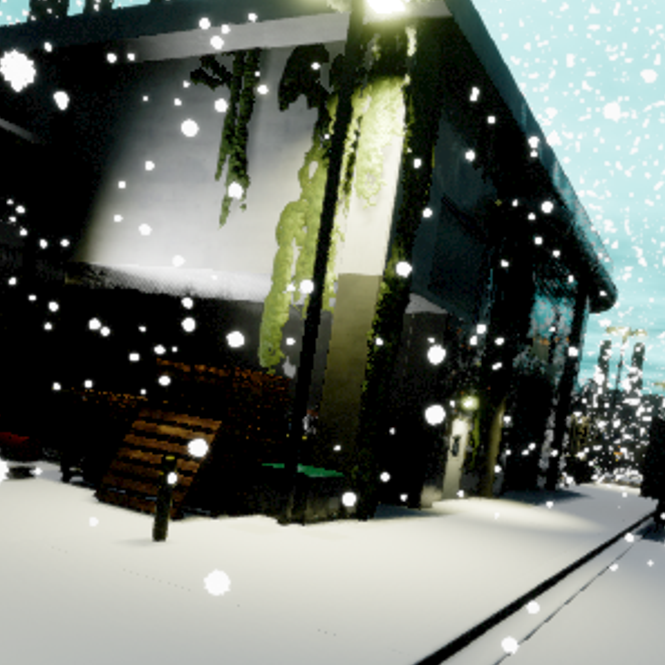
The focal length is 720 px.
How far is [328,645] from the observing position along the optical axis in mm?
6286

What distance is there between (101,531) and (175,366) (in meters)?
4.61

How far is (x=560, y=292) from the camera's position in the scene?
1168 inches

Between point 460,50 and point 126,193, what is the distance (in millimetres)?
8683

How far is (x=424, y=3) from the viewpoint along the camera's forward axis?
571 inches

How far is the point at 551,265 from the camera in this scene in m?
27.9

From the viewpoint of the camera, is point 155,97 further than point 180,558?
Yes

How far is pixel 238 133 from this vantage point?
682 inches

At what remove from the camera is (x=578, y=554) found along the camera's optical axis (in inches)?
537

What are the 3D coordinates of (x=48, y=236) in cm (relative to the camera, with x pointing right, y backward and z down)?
(-734, -1987, -234)

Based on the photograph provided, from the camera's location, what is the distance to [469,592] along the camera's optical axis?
362 inches

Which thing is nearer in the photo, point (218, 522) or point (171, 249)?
point (218, 522)

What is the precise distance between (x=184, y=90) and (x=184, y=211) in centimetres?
290

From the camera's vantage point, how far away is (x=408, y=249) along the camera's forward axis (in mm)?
15231

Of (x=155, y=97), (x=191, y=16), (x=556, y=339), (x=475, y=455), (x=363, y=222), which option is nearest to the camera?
(x=363, y=222)

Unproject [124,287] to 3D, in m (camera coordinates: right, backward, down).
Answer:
(-6.44, -23.46, -1.23)

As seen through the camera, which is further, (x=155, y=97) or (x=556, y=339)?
(x=556, y=339)

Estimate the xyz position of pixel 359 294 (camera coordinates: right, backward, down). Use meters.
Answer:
(0.59, -14.66, -0.68)

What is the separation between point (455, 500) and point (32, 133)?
48.2 feet

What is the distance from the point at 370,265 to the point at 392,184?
5.27 ft

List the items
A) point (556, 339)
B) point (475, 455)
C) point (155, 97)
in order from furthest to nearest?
point (556, 339) → point (475, 455) → point (155, 97)

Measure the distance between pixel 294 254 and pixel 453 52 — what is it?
17.4 feet

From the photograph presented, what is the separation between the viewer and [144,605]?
22.4 ft
